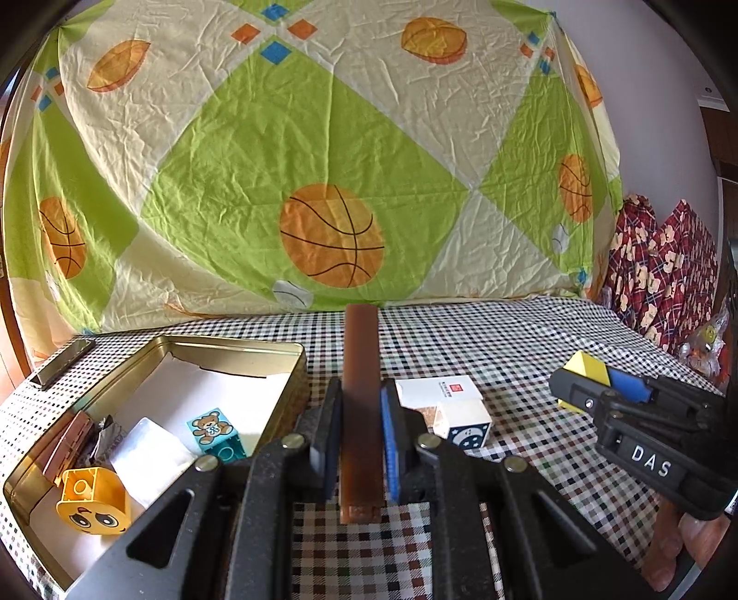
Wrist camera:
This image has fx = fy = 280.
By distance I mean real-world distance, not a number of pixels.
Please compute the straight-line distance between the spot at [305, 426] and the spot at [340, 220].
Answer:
The vector from the spot at [305, 426] to the spot at [340, 220] has a length of 0.348 m.
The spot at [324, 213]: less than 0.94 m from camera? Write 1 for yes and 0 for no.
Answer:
1
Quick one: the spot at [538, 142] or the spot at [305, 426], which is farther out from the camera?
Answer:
As for the spot at [305, 426] and the spot at [538, 142], the farther away is the spot at [538, 142].
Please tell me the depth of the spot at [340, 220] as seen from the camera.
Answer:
Along the camera's viewing axis, the spot at [340, 220] is 0.390 m out.
